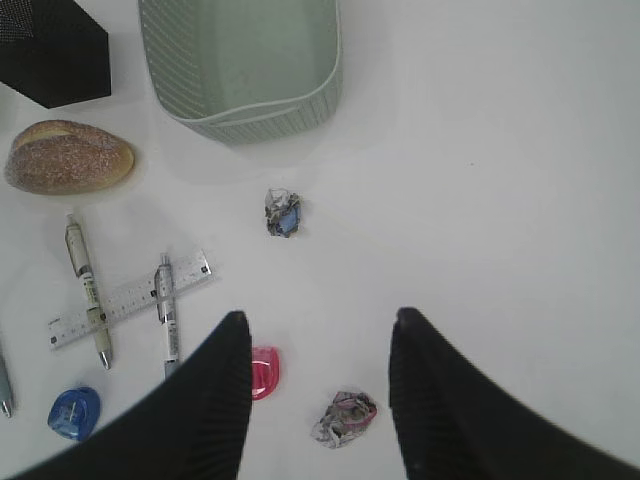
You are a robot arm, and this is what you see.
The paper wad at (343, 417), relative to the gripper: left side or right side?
right
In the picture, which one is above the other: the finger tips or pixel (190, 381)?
the finger tips
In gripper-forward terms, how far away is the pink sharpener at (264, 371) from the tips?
around 21.6 centimetres
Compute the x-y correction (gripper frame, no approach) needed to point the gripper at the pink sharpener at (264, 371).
left 4.0 centimetres, down 20.5 centimetres
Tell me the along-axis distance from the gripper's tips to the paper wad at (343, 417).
around 18.2 centimetres
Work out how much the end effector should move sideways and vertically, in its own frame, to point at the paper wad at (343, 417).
right 2.3 centimetres, down 22.1 centimetres
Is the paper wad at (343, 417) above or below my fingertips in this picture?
below
